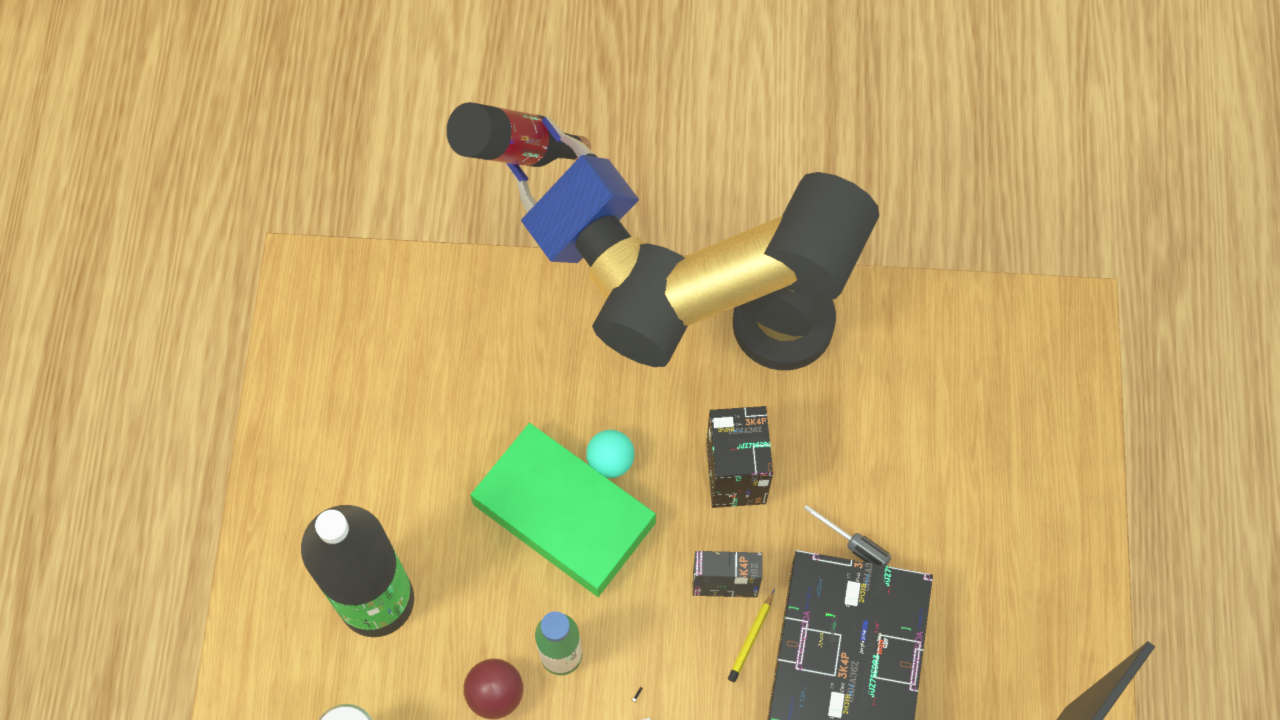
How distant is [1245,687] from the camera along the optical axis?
2.63 meters

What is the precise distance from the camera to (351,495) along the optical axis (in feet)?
6.72

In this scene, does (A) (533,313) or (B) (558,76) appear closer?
(A) (533,313)

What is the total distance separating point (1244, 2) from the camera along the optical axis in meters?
3.07

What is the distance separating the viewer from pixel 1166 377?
281.3 centimetres

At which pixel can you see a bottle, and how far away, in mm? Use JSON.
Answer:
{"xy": [558, 643], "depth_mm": 1856}

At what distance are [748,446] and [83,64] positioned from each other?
1.66 m

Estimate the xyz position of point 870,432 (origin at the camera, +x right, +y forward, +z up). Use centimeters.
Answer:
(27.5, 207.6, -8.7)

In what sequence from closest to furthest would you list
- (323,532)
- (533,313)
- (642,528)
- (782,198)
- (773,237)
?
(323,532)
(773,237)
(642,528)
(533,313)
(782,198)

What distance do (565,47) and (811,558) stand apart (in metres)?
1.37

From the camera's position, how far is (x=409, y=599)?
196.8 centimetres

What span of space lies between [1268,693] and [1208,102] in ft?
3.34

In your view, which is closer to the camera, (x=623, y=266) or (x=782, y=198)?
(x=623, y=266)

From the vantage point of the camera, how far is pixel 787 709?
6.226 ft

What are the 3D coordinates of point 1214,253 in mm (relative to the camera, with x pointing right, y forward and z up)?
(955, 2894, 177)

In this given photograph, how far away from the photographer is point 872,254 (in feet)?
9.50

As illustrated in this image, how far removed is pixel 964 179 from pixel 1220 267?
1.458ft

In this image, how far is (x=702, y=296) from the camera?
1876 millimetres
